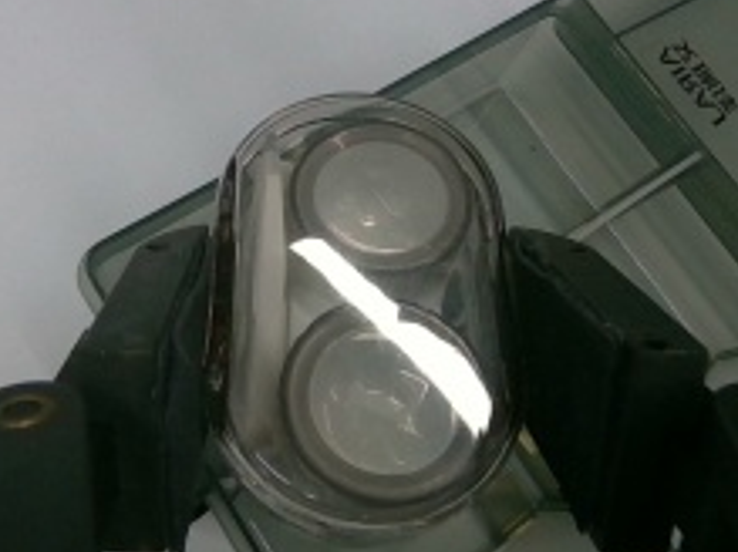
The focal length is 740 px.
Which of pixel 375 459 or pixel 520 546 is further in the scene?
pixel 520 546

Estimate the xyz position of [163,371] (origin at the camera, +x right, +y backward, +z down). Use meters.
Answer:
(-0.020, -0.069, 0.009)

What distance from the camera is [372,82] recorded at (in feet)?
0.661

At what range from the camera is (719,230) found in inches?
7.12

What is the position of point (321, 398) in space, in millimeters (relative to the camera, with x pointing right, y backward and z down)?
(-5, -76, 13)

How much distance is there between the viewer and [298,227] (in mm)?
84

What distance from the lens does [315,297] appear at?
3.18 inches

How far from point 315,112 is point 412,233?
0.021 metres

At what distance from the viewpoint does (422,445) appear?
2.96 inches

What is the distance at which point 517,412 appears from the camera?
84mm

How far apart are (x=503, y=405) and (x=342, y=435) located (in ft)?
0.060

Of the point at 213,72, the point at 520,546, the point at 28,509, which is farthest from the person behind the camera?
the point at 213,72

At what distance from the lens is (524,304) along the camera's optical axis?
9.0 centimetres

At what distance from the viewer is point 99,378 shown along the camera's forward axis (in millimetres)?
67

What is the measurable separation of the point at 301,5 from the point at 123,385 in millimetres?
162

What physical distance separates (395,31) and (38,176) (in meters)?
0.106

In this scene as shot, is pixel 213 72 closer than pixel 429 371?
No

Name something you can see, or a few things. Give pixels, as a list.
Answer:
- clear oval case [362, 307]
